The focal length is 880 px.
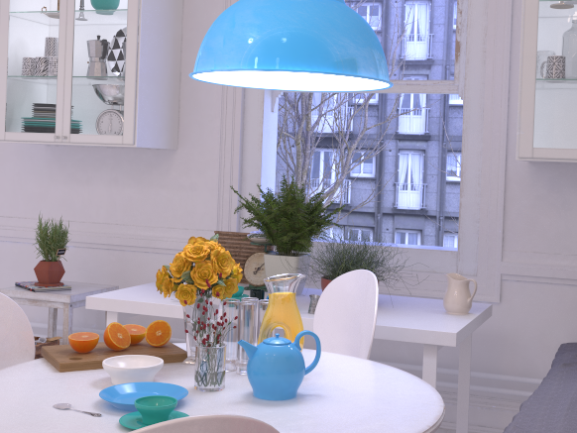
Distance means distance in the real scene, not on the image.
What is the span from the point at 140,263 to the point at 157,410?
2.92m

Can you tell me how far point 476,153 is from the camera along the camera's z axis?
4029 millimetres

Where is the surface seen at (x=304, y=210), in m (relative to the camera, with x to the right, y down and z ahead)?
(0.07, -0.03, 3.71)

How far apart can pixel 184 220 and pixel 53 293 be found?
755 millimetres

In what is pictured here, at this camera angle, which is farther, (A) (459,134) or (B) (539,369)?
(A) (459,134)

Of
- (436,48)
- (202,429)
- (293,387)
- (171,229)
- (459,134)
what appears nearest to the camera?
(202,429)

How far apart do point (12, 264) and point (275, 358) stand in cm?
332

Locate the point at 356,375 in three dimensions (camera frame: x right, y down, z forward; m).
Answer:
(0.18, 0.42, 2.35)

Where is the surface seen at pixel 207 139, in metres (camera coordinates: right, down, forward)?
(-0.41, -0.40, 4.53)

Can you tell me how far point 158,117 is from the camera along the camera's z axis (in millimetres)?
4403

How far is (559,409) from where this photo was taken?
2.59 metres

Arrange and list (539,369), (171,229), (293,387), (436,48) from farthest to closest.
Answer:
(171,229) > (436,48) > (539,369) > (293,387)

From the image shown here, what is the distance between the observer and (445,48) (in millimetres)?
4178

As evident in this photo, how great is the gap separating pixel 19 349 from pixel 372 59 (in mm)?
1234

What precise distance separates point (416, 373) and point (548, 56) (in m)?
1.60

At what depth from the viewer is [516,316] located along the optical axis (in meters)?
3.95

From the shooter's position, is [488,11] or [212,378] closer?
[212,378]

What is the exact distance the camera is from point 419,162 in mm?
7506

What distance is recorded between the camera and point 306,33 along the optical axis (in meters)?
2.20

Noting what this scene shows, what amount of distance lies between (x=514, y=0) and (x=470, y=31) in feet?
0.80

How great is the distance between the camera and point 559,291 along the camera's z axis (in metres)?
3.87

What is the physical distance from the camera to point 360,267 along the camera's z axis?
11.1 ft

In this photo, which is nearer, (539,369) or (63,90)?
(539,369)
